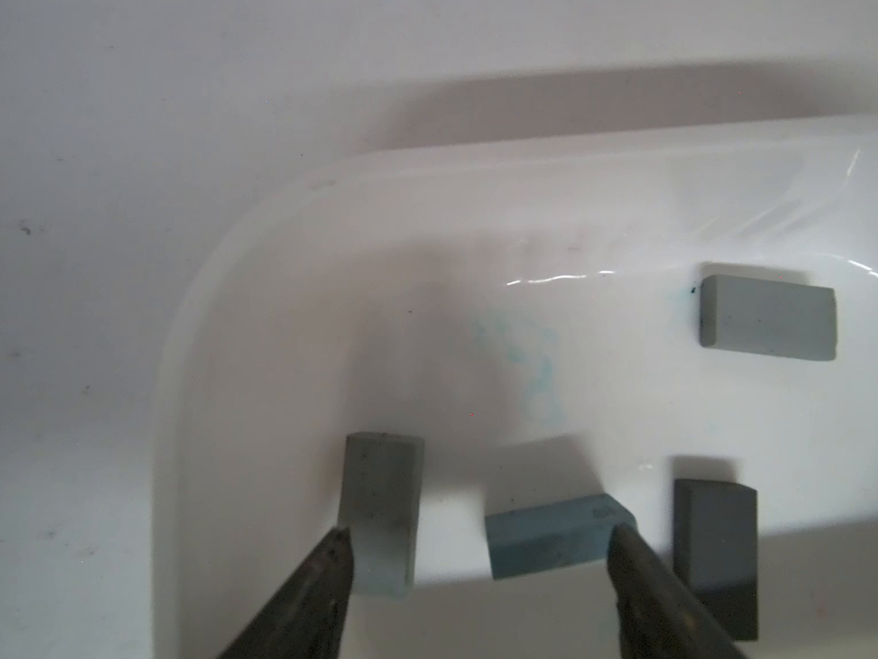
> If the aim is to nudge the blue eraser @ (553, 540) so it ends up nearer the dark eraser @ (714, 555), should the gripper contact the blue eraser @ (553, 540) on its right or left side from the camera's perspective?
Left
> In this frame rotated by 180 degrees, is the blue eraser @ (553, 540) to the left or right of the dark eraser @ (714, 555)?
Right
